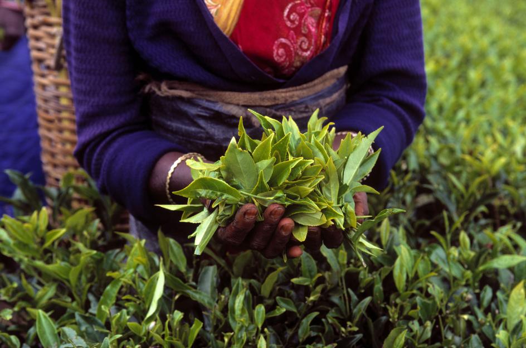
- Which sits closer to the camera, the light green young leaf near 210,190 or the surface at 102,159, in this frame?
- the light green young leaf near 210,190
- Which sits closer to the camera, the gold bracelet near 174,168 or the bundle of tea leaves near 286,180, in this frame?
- the bundle of tea leaves
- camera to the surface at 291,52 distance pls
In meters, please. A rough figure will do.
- 0.94 m
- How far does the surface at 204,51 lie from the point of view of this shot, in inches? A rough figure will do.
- 36 in
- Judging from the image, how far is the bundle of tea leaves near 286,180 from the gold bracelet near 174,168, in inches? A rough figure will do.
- 7 in
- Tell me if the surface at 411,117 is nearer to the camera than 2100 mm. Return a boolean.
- true
